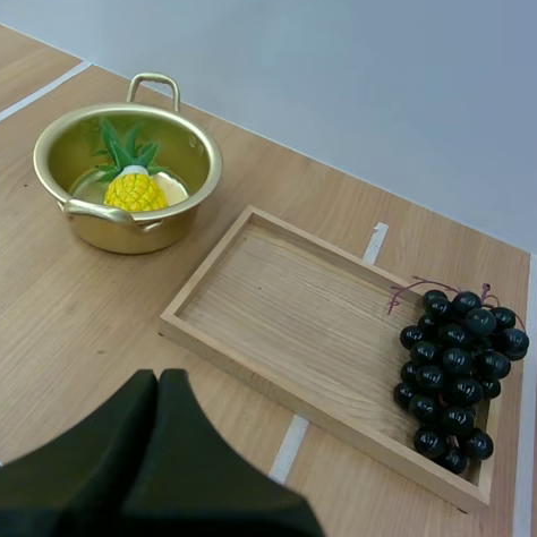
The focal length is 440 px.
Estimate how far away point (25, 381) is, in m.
0.326
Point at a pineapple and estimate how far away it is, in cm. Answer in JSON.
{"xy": [133, 190], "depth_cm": 38.4}
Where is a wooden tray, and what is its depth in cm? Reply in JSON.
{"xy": [279, 307], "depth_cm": 38.6}
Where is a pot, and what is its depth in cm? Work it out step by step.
Location: (65, 152)
Edges: (90, 105), (179, 238)
Size in pixels = sqrt((179 - 90)**2 + (238 - 105)**2) = 160 px
Actual size ~ 16.0 cm
Distance from the camera = focal length * actual size / size in pixels = 440 * 16.0 / 160 = 44.0 cm
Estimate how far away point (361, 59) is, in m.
0.437
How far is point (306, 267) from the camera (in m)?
0.418
